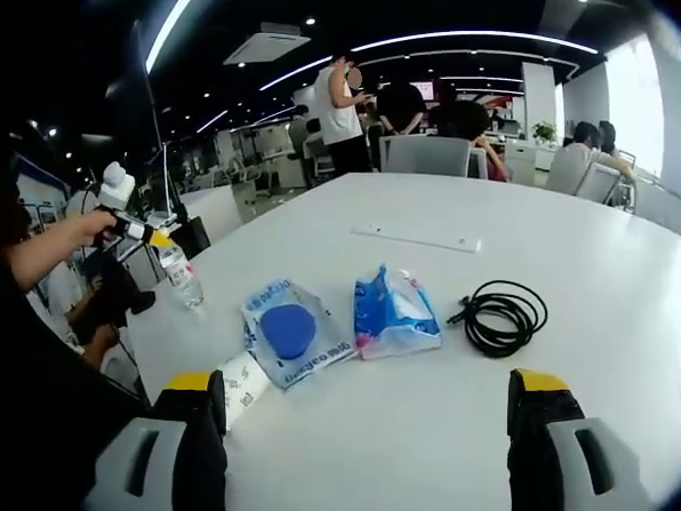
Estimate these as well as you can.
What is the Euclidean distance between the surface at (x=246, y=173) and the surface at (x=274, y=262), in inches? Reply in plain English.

The real-world distance between the surface at (x=246, y=173) and the surface at (x=274, y=262) is approximately 195.0 in.

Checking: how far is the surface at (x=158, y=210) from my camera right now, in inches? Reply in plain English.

The surface at (x=158, y=210) is at a depth of 30.2 in.

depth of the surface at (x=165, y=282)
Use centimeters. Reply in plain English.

The surface at (x=165, y=282) appears at a camera distance of 58.5 cm.

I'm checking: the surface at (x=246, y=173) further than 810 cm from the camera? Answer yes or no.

no

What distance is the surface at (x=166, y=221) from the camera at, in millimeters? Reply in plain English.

From the viewpoint of this photo, the surface at (x=166, y=221) is 666 mm away.

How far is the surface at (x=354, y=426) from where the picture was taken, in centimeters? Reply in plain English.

The surface at (x=354, y=426) appears at a camera distance of 20.9 cm.

